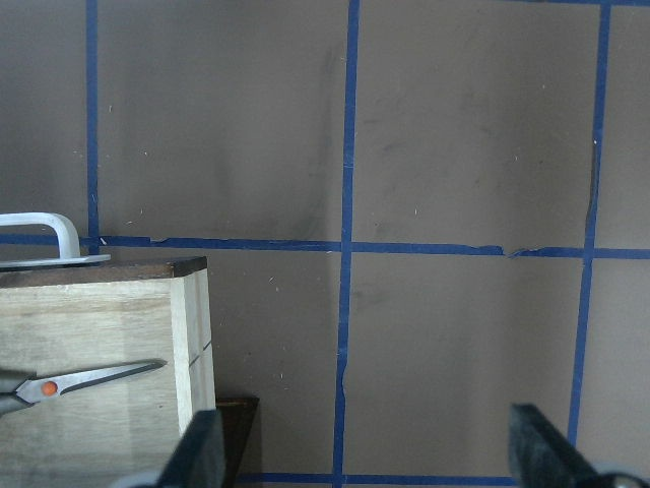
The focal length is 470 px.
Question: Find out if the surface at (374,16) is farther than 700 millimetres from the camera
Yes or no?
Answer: No

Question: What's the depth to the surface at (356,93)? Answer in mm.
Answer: Approximately 439 millimetres

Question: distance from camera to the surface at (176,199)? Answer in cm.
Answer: Approximately 44.8 centimetres

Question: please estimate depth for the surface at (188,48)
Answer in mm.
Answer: Approximately 433 millimetres

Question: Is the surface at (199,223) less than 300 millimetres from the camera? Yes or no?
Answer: No

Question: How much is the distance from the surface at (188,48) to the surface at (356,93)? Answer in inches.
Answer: Approximately 6.3 inches

